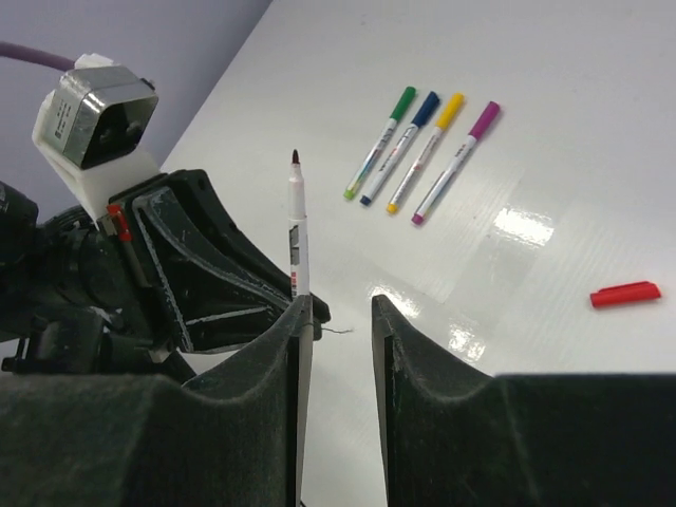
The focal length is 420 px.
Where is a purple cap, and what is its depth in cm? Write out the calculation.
Location: (491, 110)
Endpoints: (474, 136), (496, 104)
Size in pixels = √((496 − 474)² + (136 − 104)²) = 39 px
Physical size ≈ 3.7 cm
Depth = focal length × physical size ÷ size in pixels = 420 × 3.7 ÷ 39 = 39.8 cm
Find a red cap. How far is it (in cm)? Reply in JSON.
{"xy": [641, 290], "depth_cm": 28.6}
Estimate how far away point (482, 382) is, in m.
0.071
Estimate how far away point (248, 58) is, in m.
0.664
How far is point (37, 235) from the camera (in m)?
0.246
